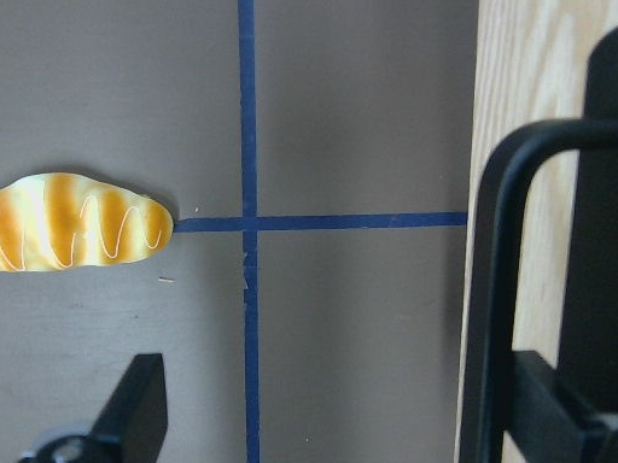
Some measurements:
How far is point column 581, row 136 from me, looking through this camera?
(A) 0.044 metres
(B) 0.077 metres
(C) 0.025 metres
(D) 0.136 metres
D
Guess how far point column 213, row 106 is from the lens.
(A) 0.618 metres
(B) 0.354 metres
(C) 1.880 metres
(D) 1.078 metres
B
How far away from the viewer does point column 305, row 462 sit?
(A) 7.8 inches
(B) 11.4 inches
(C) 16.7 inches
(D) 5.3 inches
C
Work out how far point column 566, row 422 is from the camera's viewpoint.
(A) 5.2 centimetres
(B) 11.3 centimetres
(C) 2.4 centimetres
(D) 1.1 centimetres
B
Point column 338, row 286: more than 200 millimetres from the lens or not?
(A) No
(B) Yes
B
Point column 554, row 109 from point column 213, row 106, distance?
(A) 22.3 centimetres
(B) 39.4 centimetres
A
